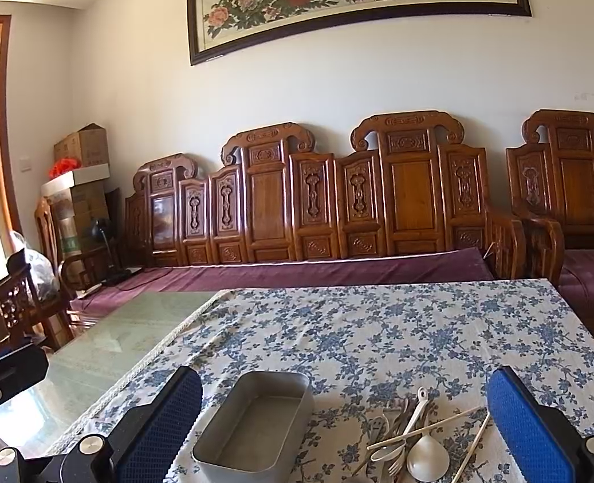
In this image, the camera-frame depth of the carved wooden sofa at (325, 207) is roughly 1.7 m.
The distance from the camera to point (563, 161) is 1.2 m.
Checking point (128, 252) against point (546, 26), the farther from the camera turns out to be point (128, 252).
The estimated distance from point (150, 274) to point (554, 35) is 2.5 m.
